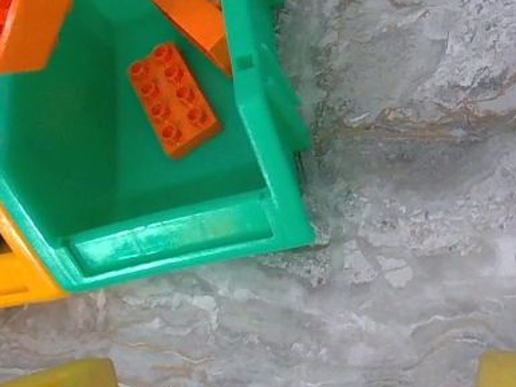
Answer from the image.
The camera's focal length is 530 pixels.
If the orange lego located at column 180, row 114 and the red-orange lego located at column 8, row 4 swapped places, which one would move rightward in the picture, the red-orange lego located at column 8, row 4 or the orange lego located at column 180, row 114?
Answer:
the red-orange lego
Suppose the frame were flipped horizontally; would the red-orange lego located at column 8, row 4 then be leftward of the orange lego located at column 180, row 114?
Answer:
no
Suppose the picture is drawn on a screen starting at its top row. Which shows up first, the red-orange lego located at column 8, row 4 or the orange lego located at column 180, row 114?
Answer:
the red-orange lego
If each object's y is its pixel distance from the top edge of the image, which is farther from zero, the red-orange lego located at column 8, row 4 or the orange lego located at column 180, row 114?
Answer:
the orange lego
